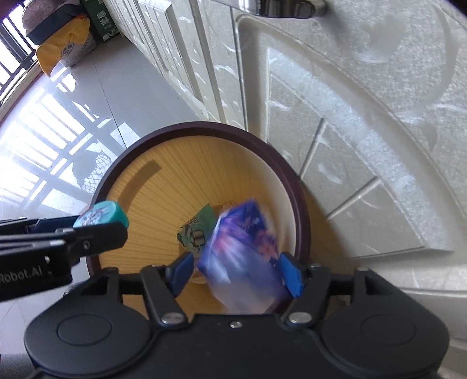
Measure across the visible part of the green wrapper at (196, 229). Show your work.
Physical size ≈ 10.0 cm
Opposite edges: (185, 249), (211, 206)
Size in pixels = √((211 − 185)² + (249 − 206)²) = 50 px
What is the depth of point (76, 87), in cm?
70.4
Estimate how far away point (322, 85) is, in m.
0.10
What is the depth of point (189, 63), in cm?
26.3
